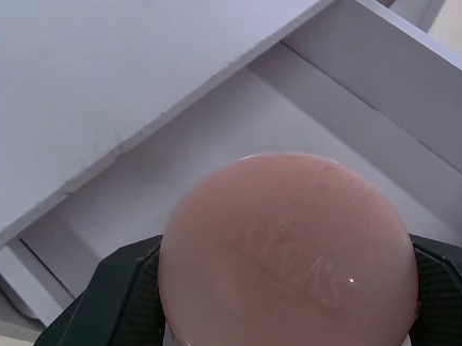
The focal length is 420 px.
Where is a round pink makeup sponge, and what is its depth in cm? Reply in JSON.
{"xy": [288, 271], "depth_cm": 7.8}
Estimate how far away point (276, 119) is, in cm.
15.7
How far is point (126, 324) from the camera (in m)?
0.064
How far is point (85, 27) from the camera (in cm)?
11.8
